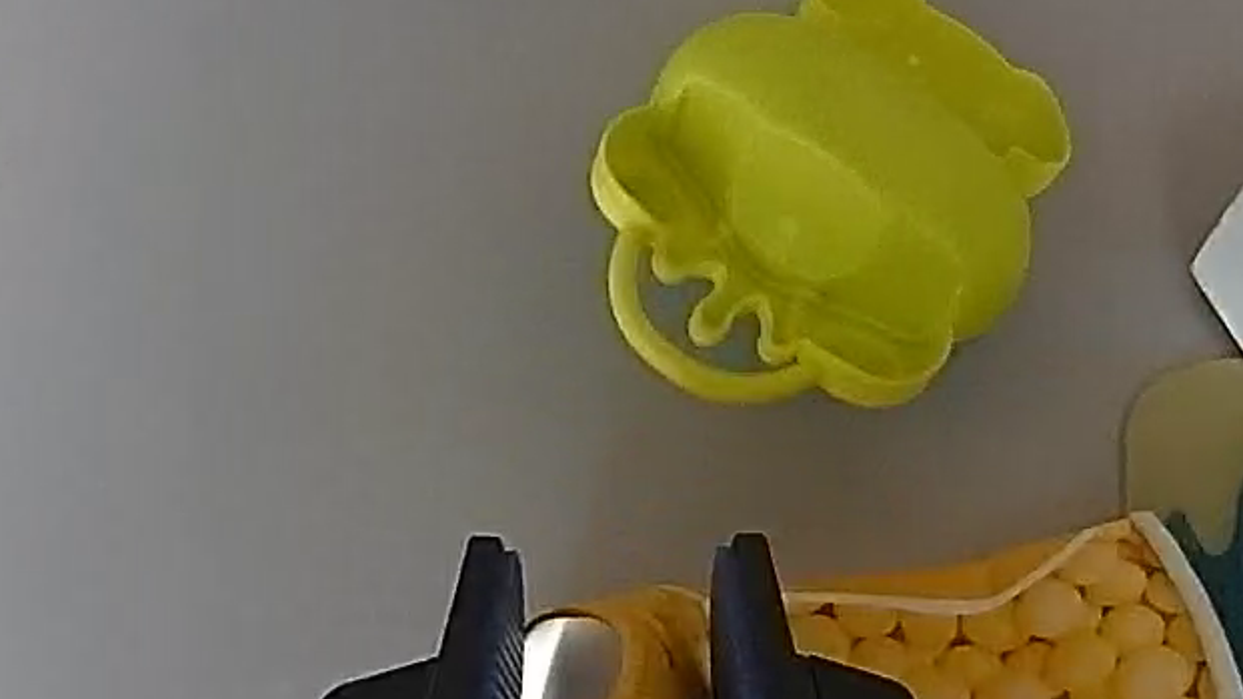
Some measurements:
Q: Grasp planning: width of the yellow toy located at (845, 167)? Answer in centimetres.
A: 5.2 centimeters
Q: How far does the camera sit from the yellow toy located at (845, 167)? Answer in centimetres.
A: 14.8 centimeters
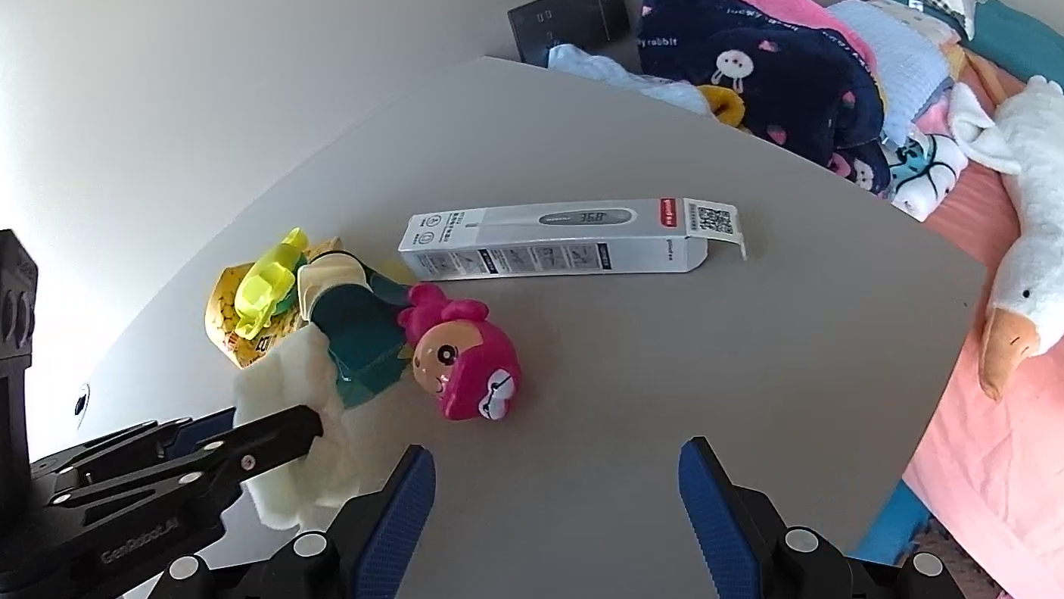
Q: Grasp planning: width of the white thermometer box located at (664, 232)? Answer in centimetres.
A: 3.3 centimeters
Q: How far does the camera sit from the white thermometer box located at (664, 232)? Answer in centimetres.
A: 19.1 centimeters
